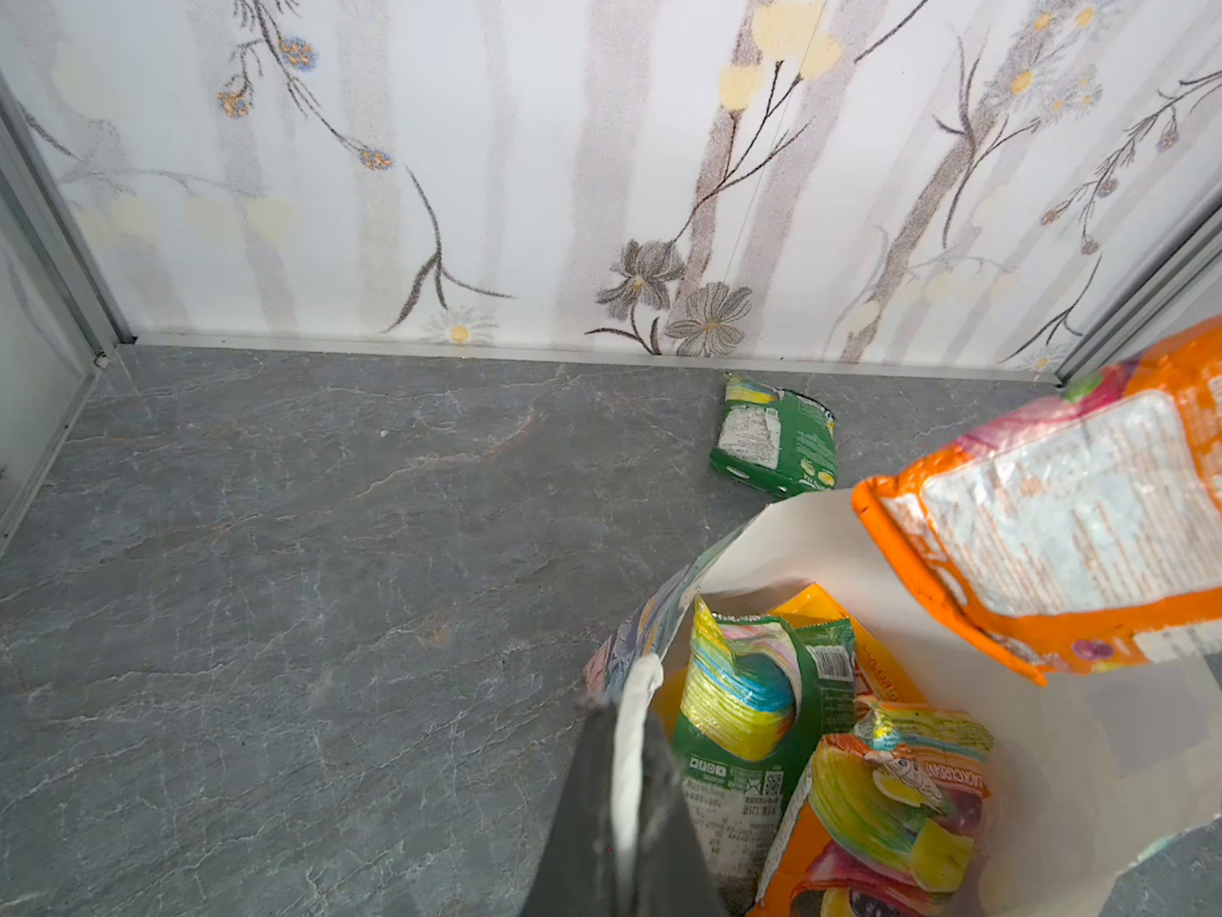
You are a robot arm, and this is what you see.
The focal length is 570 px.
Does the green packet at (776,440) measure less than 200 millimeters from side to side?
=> Yes.
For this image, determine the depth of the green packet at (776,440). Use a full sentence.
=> The estimated depth of the green packet at (776,440) from the camera is 560 millimeters.
